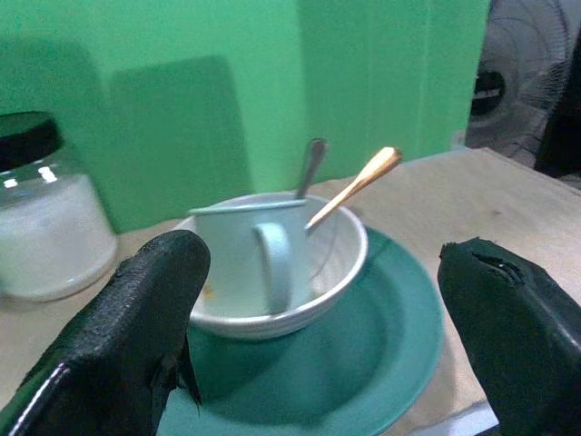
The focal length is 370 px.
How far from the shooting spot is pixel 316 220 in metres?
0.30

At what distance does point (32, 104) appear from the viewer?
347mm

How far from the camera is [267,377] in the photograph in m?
0.25

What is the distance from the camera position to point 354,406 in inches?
8.48

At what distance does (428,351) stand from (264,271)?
0.11 meters

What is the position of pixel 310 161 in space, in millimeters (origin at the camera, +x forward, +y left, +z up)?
(335, -16, 51)

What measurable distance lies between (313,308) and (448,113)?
0.41 metres

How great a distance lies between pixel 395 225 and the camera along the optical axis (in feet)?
1.30

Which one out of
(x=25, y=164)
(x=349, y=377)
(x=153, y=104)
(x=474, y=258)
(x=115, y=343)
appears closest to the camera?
(x=115, y=343)

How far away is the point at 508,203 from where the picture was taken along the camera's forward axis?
1.365 feet

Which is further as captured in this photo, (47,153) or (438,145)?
(438,145)

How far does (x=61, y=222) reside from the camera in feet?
1.10

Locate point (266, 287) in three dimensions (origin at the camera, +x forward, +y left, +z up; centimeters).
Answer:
(20.7, 1.4, -3.9)

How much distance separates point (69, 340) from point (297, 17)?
40.0 cm

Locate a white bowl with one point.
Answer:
(337, 272)

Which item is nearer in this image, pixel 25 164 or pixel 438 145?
pixel 25 164

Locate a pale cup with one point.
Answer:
[245,251]

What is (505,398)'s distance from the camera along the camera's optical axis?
7.3 centimetres

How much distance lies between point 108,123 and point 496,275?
1.279 ft
